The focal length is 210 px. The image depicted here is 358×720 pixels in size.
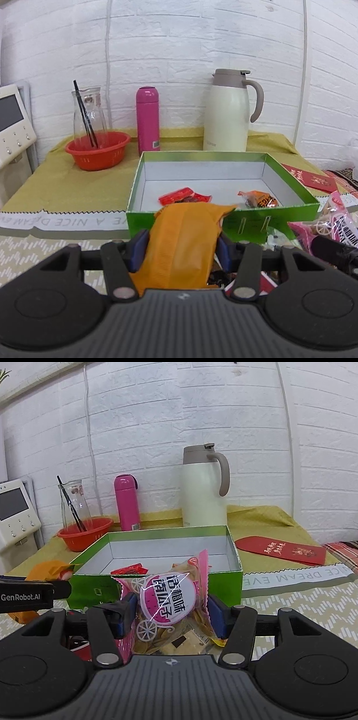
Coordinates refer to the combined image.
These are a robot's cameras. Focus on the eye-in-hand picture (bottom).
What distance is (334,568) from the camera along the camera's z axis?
1.140 ft

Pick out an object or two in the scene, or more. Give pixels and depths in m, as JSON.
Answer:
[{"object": "red envelope", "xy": [281, 550], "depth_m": 0.466}, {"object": "green box", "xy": [95, 590], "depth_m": 0.299}, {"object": "orange packet", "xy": [52, 570], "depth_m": 0.186}]

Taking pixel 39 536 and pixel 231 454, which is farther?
pixel 39 536

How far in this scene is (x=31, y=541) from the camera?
730 millimetres

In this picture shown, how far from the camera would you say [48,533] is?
0.771m

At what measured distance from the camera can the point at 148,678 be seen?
4.8cm

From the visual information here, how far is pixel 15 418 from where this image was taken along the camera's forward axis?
0.599 metres

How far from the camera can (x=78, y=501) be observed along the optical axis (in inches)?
23.37

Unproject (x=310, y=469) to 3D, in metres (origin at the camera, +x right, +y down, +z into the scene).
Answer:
(0.463, -0.249, 0.621)

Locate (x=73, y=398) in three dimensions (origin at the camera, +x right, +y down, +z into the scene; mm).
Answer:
(-378, -522, 584)

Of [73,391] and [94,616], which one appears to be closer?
[94,616]

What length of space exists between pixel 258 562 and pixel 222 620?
0.367 metres

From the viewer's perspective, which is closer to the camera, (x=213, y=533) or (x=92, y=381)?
(x=213, y=533)

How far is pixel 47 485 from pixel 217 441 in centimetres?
64.5

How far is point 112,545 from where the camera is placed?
1.651 feet

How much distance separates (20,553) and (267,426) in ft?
3.268

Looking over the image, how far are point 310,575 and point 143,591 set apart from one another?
1.151ft

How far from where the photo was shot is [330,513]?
0.664 metres
